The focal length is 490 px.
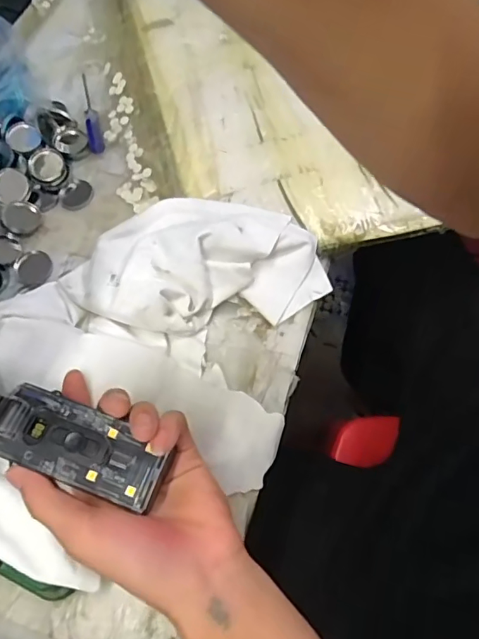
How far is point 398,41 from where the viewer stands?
156mm

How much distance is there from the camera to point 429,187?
0.214 m

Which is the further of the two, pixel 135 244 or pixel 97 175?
pixel 97 175

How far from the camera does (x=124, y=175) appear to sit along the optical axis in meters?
0.462

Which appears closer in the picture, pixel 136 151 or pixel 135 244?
pixel 135 244

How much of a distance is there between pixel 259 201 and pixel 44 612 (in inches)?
13.34

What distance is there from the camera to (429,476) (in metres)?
0.468

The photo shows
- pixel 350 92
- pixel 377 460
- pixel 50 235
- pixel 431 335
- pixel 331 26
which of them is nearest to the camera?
pixel 331 26

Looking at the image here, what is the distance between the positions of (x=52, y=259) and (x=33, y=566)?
0.242m

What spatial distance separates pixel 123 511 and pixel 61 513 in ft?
0.108

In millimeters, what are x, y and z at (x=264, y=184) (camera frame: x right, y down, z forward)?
(22, -120, 431)

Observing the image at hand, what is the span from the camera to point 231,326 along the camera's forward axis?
403 mm

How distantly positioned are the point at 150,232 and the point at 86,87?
228 mm

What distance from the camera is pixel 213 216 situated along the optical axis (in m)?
0.396

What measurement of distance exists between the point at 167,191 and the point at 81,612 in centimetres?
32.5

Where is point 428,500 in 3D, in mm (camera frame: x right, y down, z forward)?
(173, 164, 453)

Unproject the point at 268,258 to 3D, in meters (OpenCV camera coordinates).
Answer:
(0.024, -0.050, 0.396)

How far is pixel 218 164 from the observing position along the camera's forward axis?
443 mm

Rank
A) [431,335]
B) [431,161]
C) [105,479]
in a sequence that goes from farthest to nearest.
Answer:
[431,335] → [105,479] → [431,161]

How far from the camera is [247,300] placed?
399mm

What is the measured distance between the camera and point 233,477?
1.175 ft

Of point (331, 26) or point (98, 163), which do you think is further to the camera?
point (98, 163)

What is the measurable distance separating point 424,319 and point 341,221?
41.2 cm
